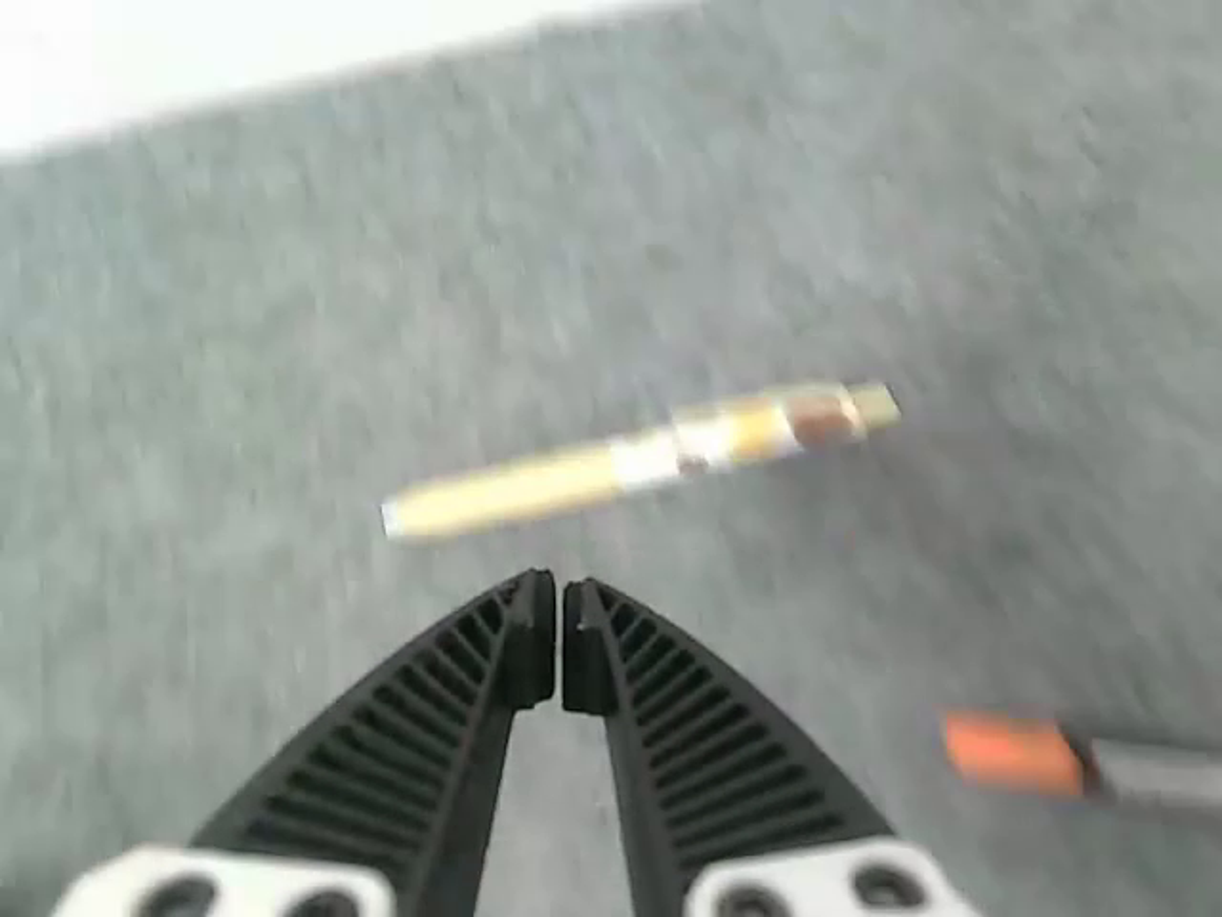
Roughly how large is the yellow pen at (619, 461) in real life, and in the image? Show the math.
Physical span ≈ 15.5 cm
Endpoints: (382, 521), (891, 394)
Span in the image = √((891 − 382)² + (521 − 394)²) = 525 px
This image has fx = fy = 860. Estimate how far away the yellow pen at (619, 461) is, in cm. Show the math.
Depth = focal length × physical span / span in the image = 860 × 15.5 / 525 = 25.4 cm
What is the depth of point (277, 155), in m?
0.318
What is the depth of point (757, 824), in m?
0.084
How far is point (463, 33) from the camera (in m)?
0.305
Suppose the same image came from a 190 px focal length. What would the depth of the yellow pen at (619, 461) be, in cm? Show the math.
Depth = focal length × physical span / span in the image = 190 × 15.5 / 525 = 5.6 cm
